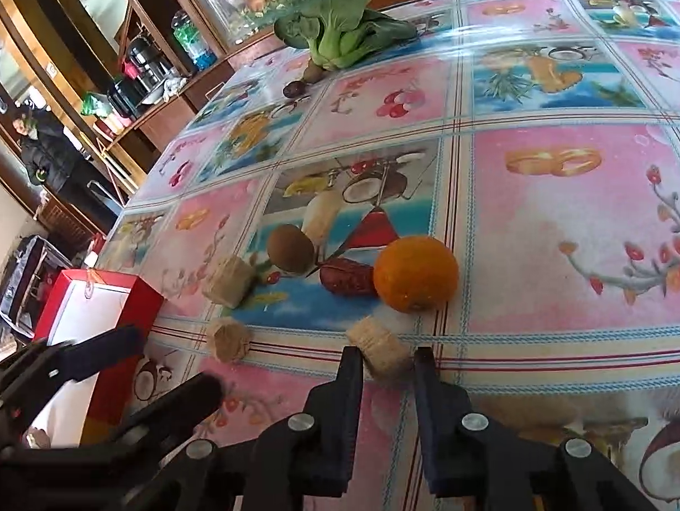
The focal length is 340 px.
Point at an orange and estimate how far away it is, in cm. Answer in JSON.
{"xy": [414, 272], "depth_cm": 11.7}
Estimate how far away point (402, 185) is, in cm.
18.2
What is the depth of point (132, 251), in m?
0.29
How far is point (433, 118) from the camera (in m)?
0.21
